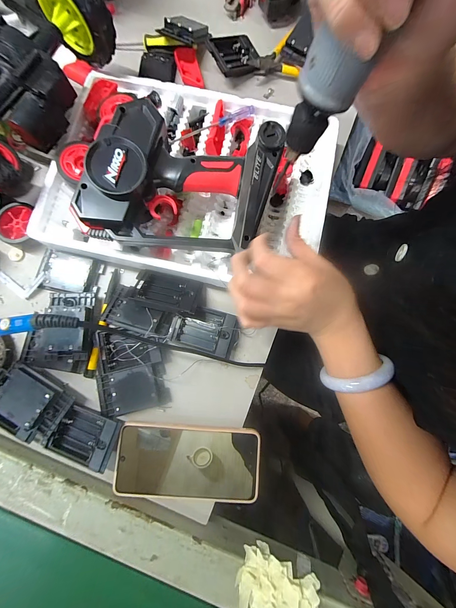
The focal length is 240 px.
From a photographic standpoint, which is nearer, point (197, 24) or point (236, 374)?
point (236, 374)

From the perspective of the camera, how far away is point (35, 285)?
0.315 m

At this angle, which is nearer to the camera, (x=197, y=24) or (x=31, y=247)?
(x=31, y=247)

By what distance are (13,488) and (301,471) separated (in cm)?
48.7

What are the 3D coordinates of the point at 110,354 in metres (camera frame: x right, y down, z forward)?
(-0.144, 0.063, 0.298)

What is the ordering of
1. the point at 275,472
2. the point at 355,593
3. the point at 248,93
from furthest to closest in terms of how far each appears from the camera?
the point at 275,472 → the point at 248,93 → the point at 355,593

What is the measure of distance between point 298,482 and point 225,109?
722 millimetres

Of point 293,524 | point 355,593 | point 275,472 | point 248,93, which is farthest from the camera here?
point 275,472

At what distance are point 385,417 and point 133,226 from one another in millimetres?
311

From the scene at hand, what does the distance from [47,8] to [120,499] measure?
570 millimetres

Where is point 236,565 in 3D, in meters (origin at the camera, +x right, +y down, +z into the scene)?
(0.009, 0.273, 0.253)

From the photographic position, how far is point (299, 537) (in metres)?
0.400

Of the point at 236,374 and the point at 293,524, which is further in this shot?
the point at 293,524

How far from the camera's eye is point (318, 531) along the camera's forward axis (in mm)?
414

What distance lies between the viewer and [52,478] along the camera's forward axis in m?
0.264

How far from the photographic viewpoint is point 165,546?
259 millimetres

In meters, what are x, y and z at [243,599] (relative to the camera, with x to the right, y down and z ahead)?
(0.016, 0.306, 0.251)

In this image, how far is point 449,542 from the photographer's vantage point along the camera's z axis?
19.9 cm

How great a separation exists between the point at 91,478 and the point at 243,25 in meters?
0.695

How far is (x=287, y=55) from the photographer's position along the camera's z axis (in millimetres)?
371

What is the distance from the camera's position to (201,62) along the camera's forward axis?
0.386m

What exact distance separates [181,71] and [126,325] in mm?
387

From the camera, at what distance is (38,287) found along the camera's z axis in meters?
0.318
